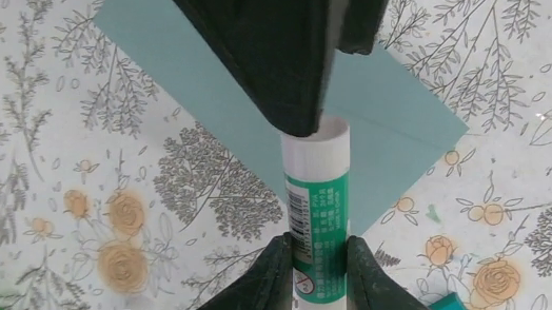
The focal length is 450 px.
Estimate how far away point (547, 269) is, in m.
0.269
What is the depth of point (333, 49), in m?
0.101
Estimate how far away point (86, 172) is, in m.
0.313
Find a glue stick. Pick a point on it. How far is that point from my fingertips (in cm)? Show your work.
Where the fingertips would meet: pixel (319, 246), depth ≈ 14.9 cm
Glue stick: pixel (316, 153), depth ≈ 11.8 cm
Forward = object depth − fingertip depth = 11.8 − 14.9 = -3.1 cm
Right of the fingertips ≈ 0.0 cm
Down from the fingertips ≈ -2.8 cm
Distance = √(forward² + right² + down²) = √((-3.1)² + 0.0² + (-2.8)²) = 4.2 cm
